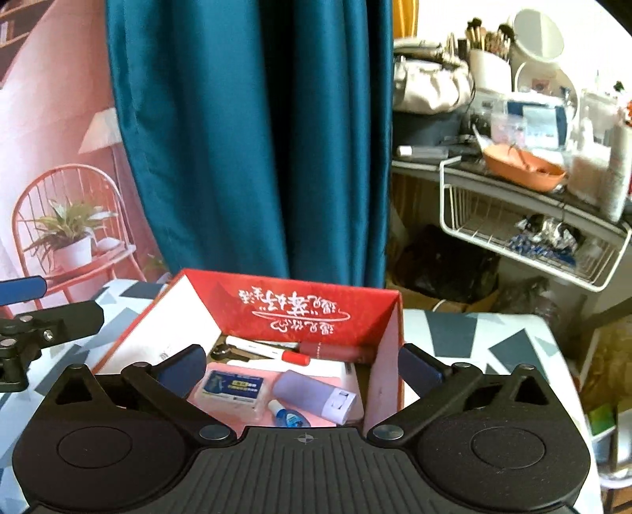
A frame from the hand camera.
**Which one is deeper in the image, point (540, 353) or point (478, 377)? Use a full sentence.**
In terms of distance to the camera, between point (478, 377) and point (540, 353) the larger belongs to point (540, 353).

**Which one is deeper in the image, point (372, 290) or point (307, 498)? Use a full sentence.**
In terms of distance to the camera, between point (307, 498) and point (372, 290) the larger belongs to point (372, 290).

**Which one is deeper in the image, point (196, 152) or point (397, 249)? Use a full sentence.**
In terms of distance to the camera, between point (397, 249) and point (196, 152) the larger belongs to point (397, 249).

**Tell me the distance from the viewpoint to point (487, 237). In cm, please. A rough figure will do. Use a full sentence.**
The estimated depth of point (487, 237) from the camera is 43 centimeters.

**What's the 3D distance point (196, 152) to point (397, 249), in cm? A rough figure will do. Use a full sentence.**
The real-world distance between point (196, 152) and point (397, 249) is approximately 67 centimeters.

